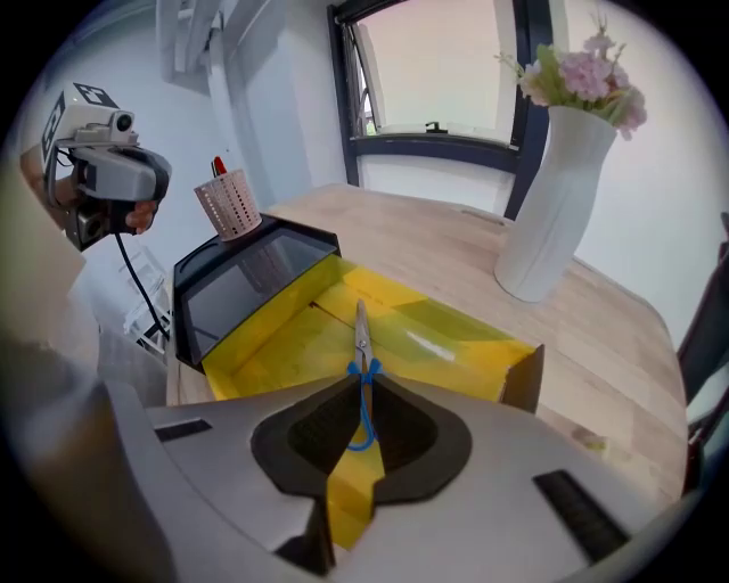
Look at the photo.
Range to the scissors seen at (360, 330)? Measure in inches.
about 7 inches
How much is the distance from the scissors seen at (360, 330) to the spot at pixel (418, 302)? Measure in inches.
about 3 inches
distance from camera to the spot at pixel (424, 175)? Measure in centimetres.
about 76 centimetres
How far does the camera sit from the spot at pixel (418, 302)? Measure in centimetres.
about 17 centimetres
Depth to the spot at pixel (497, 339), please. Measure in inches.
about 5 inches
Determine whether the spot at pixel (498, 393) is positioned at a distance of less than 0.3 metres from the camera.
yep
